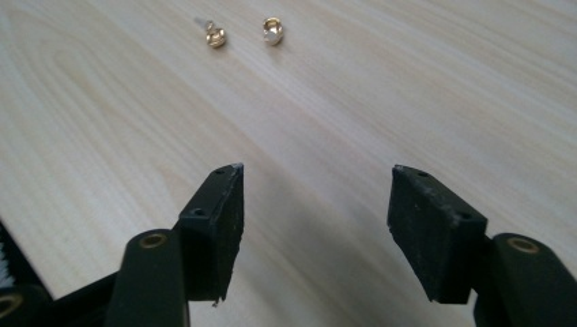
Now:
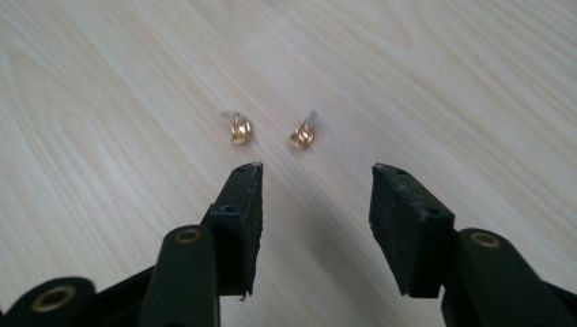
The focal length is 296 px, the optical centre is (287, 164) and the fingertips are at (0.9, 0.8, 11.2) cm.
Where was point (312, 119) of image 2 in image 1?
[281, 20]
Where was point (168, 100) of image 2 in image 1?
[148, 26]
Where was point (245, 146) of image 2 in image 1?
[221, 51]
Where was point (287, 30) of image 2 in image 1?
out of view
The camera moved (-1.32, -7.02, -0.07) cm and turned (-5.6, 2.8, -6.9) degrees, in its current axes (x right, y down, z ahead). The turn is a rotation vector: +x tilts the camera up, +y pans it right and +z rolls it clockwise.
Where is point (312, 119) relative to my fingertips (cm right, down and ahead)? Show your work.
Same point in image 1: (281, 20)
Lens distortion: small
Corrected for the turn = (281, 20) rotated by (5.6, -2.8, 6.9) degrees = (286, -18)
Shift in y = -18 − 119 = -137 px
Pixels from centre = -18 − 164 = -182 px
Depth = (focal length × move down − pixels from centre × move ahead) / shift = (296 × (-7.02) − (-182) × (-0.07)) / (-137) = (-2077.92 − 12.74) / (-137) = -2090.66 / (-137) = 15.3 cm
Right of the camera = (x − centre x) × depth / focal length = (312 − 287) × 15.3 / 296 = 1.3 cm
Down from the camera = (y − centre y) × depth / focal length = (119 − 164) × 15.3 / 296 = -2.3 cm
Offset = (right, down, depth) − fingertips = (1.3, -2.3, 15.3) − (0.9, 0.8, 11.2) = (0.4, -3.1, 4.1) cm
Between the fingers? no
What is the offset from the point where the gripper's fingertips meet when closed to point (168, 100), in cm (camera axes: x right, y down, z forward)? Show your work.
Same point in image 1: (148, 26)
Lens distortion: small
Corrected for the turn = (148, 26) rotated by (5.6, -2.8, 6.9) degrees = (142, -33)
Shift in y = -33 − 100 = -133 px
Pixels from centre = -33 − 164 = -197 px
Depth = (focal length × move down − pixels from centre × move ahead) / shift = (296 × (-7.02) − (-197) × (-0.07)) / (-133) = (-2077.92 − 13.79) / (-133) = -2091.71 / (-133) = 15.7 cm
Right of the camera = (x − centre x) × depth / focal length = (168 − 287) × 15.7 / 296 = -6.3 cm
Down from the camera = (y − centre y) × depth / focal length = (100 − 164) × 15.7 / 296 = -3.4 cm
Offset = (right, down, depth) − fingertips = (-6.3, -3.4, 15.7) − (0.9, 0.8, 11.2) = (-7.2, -4.2, 4.5) cm
Between the fingers? no
